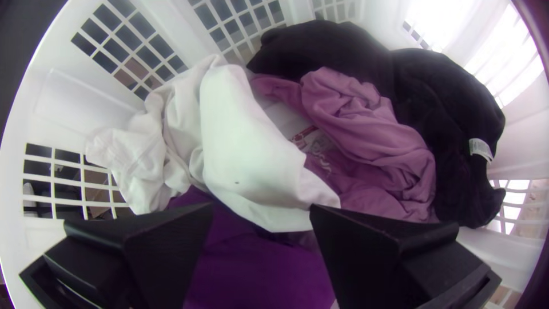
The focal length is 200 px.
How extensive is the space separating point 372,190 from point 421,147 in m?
0.075

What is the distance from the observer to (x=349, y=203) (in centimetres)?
19.8

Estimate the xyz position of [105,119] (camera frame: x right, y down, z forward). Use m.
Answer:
(-0.212, -0.053, 0.205)

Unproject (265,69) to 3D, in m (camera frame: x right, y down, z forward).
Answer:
(0.006, -0.116, 0.240)

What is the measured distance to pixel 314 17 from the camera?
22.1cm

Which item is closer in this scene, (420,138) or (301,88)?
(420,138)

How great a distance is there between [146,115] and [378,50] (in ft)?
0.928

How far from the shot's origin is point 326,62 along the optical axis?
19.5cm

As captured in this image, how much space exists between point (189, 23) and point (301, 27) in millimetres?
132

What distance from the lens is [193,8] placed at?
0.162 m

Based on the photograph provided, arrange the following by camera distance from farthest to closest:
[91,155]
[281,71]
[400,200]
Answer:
[281,71] > [400,200] > [91,155]

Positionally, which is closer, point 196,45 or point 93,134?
point 93,134

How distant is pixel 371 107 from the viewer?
0.627 ft

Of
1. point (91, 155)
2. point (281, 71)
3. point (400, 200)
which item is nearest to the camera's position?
point (91, 155)

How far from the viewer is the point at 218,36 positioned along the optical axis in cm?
20.8

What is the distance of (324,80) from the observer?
195 mm

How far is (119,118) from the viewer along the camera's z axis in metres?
0.220

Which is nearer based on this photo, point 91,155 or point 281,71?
point 91,155

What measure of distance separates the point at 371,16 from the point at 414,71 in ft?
0.450

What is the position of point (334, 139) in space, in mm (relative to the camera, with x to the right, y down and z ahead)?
(79, -20, 200)

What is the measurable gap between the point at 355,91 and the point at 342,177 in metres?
0.098

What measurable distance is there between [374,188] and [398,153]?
5.1cm

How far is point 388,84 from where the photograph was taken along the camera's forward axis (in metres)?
0.186
